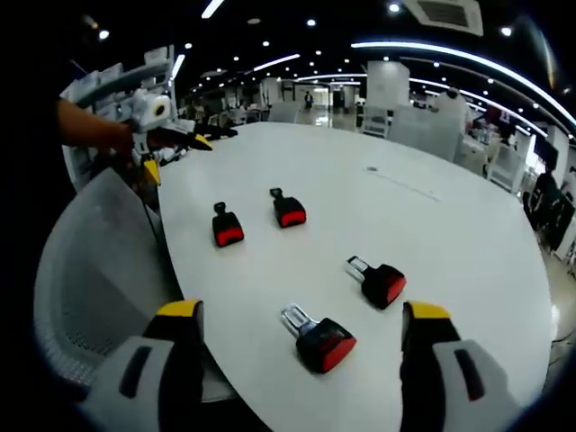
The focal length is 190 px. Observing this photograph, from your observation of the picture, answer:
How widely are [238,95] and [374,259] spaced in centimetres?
719.1

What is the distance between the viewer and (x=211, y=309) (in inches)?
8.35

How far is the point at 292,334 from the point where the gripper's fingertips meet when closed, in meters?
0.092

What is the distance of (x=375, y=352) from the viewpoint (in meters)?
0.160

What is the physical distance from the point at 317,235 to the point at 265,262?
0.334ft

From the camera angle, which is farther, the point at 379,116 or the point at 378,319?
the point at 379,116

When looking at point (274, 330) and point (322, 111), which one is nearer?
point (274, 330)

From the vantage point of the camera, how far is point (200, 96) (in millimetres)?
5070

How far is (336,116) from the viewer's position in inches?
206.14

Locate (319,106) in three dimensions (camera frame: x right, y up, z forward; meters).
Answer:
(0.820, 3.819, 5.513)

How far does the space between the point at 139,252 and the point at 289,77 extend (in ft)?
23.936

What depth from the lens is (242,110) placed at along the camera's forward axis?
201.09 inches

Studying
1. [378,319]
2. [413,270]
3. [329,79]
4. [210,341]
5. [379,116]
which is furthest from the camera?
[329,79]

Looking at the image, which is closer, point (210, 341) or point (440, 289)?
point (210, 341)

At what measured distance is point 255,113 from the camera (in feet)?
16.919

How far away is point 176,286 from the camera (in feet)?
0.867

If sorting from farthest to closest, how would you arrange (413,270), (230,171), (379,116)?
(379,116), (230,171), (413,270)

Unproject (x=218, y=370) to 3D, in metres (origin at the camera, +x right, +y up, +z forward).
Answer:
(-0.086, -0.168, 0.151)

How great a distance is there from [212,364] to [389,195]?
491 mm

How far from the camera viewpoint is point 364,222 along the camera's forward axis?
0.352 meters

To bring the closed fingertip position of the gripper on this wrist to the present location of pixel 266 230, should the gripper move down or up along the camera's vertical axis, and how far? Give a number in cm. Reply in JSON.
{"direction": "up", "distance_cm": 4.3}

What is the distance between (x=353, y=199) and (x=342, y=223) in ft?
0.332

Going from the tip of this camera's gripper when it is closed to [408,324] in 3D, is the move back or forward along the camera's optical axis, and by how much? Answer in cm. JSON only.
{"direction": "back", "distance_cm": 4.7}

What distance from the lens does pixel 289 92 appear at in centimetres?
544.6

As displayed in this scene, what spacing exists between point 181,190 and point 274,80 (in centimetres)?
660.4

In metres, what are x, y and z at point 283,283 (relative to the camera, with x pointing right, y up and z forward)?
(-0.014, -0.085, 0.249)

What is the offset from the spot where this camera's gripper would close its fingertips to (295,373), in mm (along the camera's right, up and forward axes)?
(-3, -96, 25)
